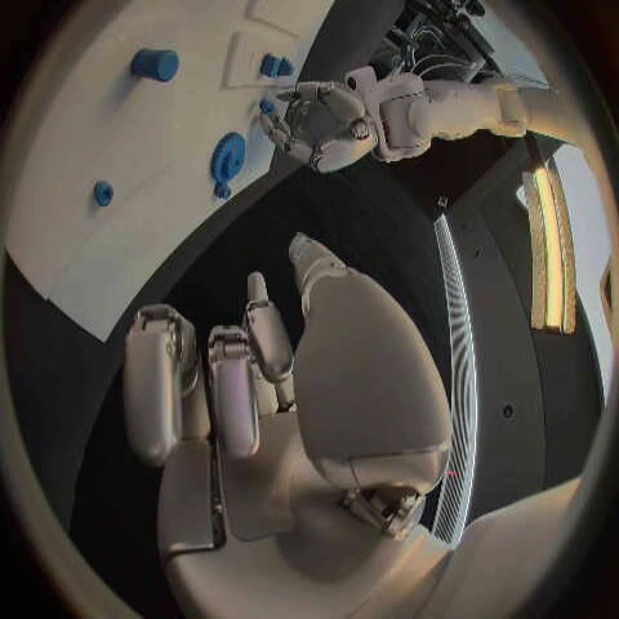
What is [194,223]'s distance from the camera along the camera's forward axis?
0.715 ft

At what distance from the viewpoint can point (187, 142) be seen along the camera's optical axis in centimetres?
12.5

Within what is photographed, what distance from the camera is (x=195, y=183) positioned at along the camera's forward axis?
175 mm

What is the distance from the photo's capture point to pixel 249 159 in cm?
25.2

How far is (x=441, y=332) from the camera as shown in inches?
65.82

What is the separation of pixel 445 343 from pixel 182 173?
2.409 metres

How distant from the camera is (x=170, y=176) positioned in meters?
0.132

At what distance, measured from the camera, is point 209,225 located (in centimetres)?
27.5

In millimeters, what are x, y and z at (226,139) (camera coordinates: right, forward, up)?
(-101, 169, 174)

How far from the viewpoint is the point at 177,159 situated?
0.416 ft

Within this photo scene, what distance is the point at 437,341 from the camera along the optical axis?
5.139ft

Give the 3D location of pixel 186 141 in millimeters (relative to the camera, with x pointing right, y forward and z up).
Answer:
(-123, 123, 140)

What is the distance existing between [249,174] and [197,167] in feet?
0.464

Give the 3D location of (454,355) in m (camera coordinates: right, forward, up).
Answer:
(1.821, 1.624, -0.449)

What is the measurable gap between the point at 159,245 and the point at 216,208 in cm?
11.5
